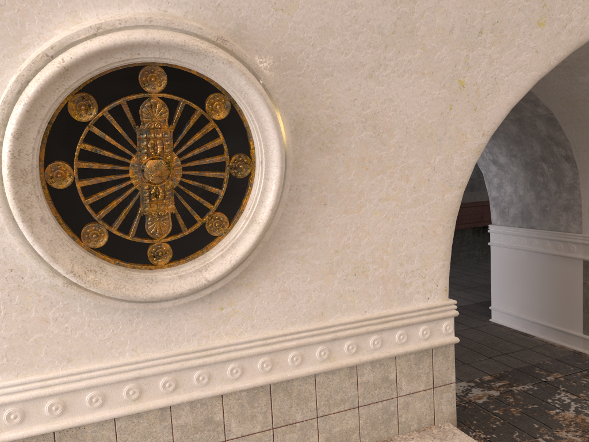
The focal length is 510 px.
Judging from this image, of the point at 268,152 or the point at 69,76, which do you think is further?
the point at 268,152

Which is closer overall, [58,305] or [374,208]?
[58,305]

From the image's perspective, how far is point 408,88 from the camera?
247cm

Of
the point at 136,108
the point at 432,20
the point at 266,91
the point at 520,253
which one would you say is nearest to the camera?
the point at 266,91

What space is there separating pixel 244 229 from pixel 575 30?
2.00 m

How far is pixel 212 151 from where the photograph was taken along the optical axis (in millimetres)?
2619

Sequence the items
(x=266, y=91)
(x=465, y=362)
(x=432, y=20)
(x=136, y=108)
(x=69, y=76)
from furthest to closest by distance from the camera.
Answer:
(x=465, y=362) > (x=136, y=108) > (x=432, y=20) > (x=266, y=91) > (x=69, y=76)

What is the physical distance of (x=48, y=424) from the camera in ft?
7.23

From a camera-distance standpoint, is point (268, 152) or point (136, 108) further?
point (136, 108)

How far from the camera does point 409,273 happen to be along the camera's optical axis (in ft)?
9.37

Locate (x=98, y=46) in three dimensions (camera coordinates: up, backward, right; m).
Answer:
(0.61, -1.78, -0.69)

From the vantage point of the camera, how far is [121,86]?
236 cm

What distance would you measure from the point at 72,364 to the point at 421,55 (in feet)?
6.94

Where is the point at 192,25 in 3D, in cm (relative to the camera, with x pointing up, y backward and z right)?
(73, -189, -38)

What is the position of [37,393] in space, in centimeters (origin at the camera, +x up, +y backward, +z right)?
(-73, -217, -109)

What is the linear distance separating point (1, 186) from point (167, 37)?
843mm

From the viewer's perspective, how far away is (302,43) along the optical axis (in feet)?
7.08

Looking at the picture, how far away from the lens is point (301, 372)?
104 inches

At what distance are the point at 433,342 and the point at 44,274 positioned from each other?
2.08 meters

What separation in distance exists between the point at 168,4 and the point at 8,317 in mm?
1413

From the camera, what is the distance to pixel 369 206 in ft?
8.72

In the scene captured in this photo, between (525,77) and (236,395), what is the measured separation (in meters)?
2.23

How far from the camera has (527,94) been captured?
4889 mm
